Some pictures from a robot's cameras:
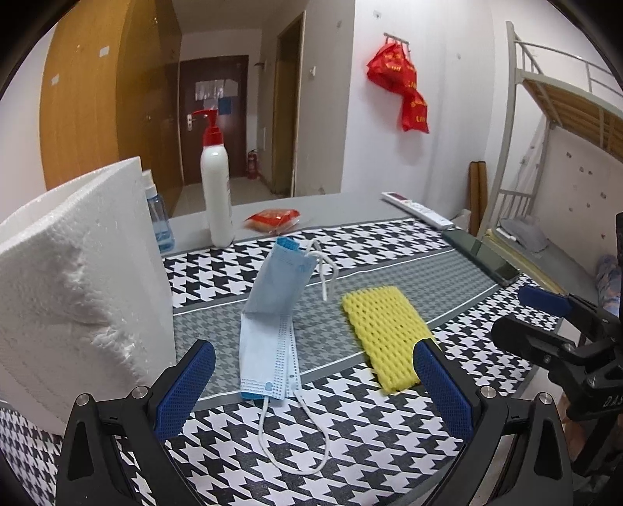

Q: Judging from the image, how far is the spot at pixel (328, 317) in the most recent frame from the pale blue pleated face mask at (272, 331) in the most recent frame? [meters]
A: Around 0.061 m.
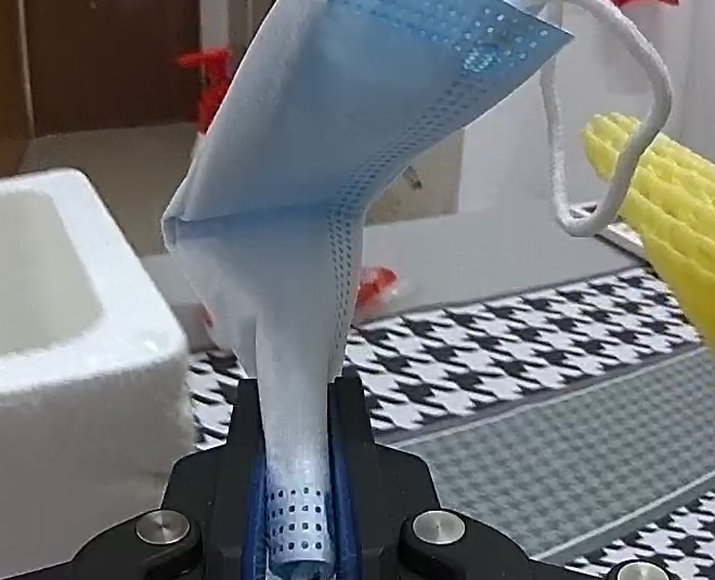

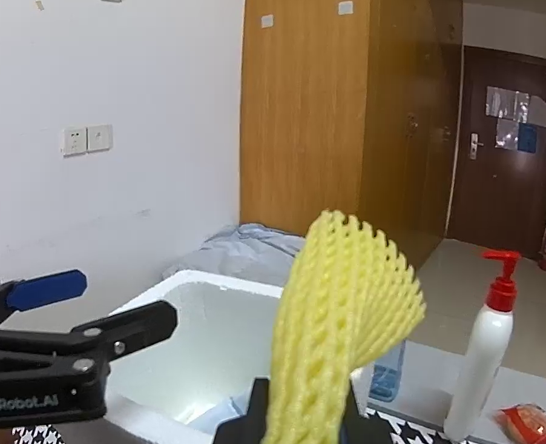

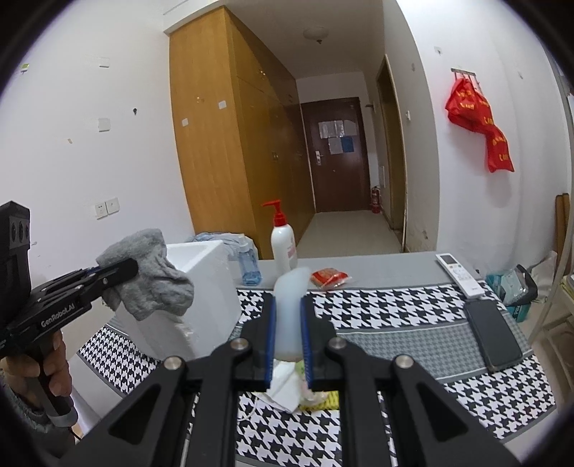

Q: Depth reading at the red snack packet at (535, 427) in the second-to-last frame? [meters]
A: It's roughly 0.271 m from the lens.
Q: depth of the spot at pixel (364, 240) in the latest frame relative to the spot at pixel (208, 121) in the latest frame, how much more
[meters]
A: Depth difference is 1.165 m.
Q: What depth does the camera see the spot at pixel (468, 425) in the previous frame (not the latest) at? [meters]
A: Around 0.289 m.
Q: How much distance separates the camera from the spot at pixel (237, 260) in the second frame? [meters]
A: The depth is 0.127 m.
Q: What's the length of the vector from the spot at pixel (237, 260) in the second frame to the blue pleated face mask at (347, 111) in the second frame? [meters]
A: It comes to 0.039 m.
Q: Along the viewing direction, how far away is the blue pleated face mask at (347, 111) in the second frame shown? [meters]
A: 0.104 m or so.
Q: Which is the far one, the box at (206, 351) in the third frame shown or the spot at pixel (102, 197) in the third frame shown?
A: It's the spot at pixel (102, 197) in the third frame shown.
